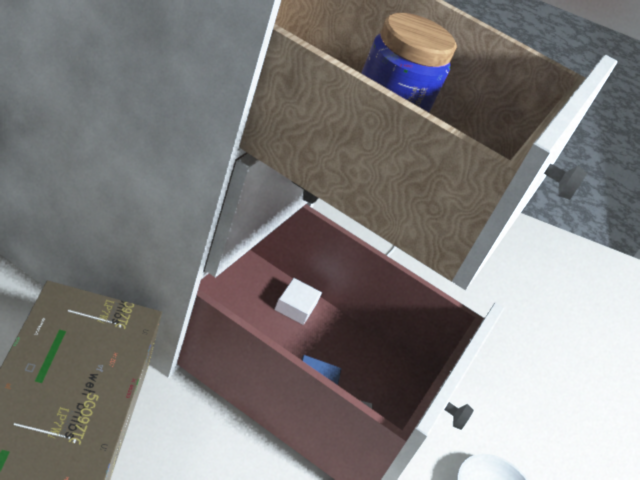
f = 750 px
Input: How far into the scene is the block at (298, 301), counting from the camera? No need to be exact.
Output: Around 87 centimetres.
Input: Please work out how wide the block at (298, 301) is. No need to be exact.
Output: Best guess: 4 centimetres.
